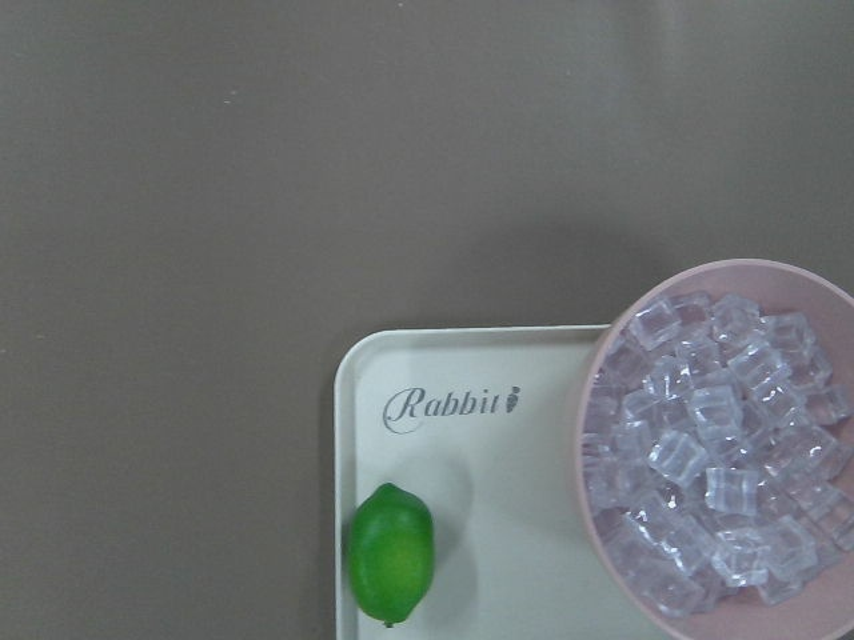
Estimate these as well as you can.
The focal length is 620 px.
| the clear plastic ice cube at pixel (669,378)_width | 26 mm |
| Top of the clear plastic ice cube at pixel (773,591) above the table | 73 mm |
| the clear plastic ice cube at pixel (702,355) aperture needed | 21 mm |
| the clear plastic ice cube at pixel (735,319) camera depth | 367 mm |
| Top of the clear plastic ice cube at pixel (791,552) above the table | 75 mm |
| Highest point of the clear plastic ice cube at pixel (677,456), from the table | 59 mm |
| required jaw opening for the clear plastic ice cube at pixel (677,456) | 29 mm |
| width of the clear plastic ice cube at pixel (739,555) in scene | 28 mm |
